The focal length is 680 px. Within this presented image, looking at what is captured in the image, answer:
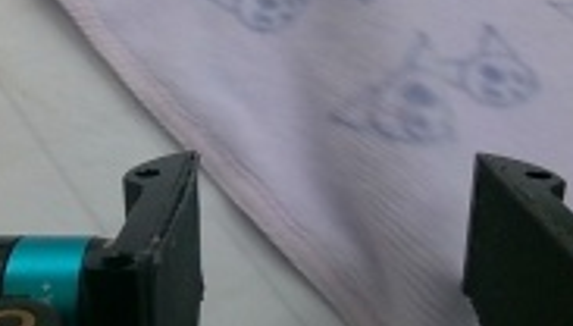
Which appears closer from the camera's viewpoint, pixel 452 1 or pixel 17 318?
pixel 17 318

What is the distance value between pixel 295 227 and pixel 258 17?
66 mm

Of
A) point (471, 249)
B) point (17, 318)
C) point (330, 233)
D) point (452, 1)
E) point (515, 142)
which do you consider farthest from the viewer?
point (452, 1)

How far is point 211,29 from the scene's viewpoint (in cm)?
17.2

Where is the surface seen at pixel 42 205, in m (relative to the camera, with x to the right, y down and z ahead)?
(-0.047, 0.008, 0.131)

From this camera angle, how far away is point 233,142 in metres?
0.150

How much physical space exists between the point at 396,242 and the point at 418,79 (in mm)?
53

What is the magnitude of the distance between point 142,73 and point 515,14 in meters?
0.111

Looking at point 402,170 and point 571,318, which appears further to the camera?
point 402,170

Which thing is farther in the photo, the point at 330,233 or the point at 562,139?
the point at 562,139

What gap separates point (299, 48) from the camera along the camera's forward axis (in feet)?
0.571

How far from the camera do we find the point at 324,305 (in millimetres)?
129

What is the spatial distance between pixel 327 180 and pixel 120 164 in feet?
0.144

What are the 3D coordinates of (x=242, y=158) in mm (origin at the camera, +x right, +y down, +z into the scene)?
(-10, -1, 148)

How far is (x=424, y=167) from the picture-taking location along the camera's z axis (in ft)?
0.510

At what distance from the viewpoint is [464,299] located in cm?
12.2

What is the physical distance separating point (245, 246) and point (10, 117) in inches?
2.26

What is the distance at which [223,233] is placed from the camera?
0.134 meters

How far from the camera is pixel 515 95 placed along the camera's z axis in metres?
0.178

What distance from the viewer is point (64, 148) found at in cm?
14.0

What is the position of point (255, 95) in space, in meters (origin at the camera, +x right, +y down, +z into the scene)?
(-0.007, -0.016, 0.160)

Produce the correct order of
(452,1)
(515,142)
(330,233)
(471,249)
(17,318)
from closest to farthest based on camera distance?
(17,318)
(471,249)
(330,233)
(515,142)
(452,1)
